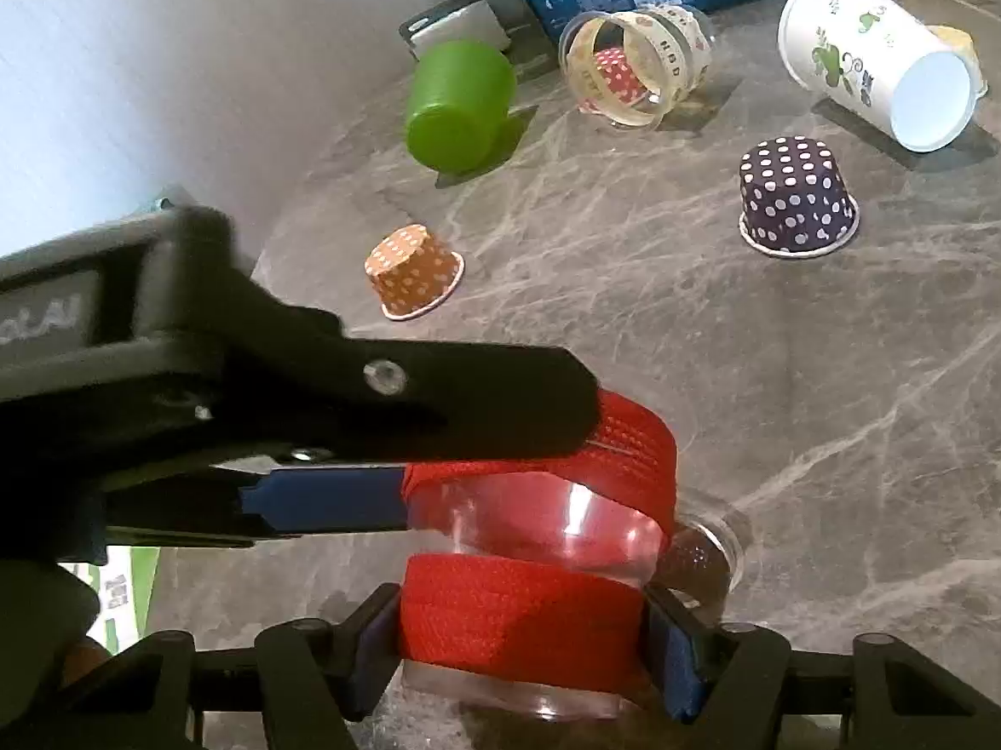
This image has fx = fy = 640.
<question>To find the orange dotted cup @ x=412, y=269 in the image after spotting the white paper cup @ x=853, y=46, should I look left or right?</question>
<answer>Left</answer>
<question>If the photo is flipped horizontally, on which side of the orange dotted cup @ x=412, y=269 would the white paper cup @ x=853, y=46 appear: right or left?</question>
<answer>Left</answer>
<question>If a robot wrongly reported which side of the dark dotted cupcake liner @ x=801, y=211 the green plastic cup @ x=465, y=80 is on, what did it report, right or left?</question>
<answer>Right</answer>
<question>If the arm must approach the green plastic cup @ x=465, y=80 from the side without crossing over the dark dotted cupcake liner @ x=801, y=211 in the image, should it come from the left or right?</question>
<answer>Left</answer>
